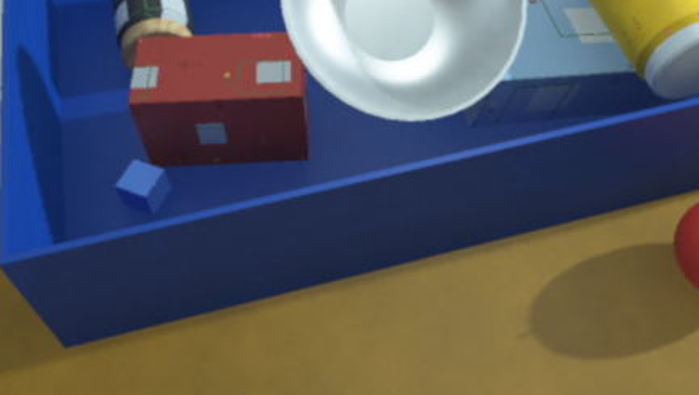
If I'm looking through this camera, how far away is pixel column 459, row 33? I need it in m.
0.546

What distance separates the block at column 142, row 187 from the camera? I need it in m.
0.561

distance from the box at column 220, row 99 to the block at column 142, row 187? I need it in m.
0.090

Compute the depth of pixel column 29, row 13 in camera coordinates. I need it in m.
0.596

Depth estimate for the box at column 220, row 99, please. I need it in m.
0.536

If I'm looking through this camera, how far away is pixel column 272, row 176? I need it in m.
0.597

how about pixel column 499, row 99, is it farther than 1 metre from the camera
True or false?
false

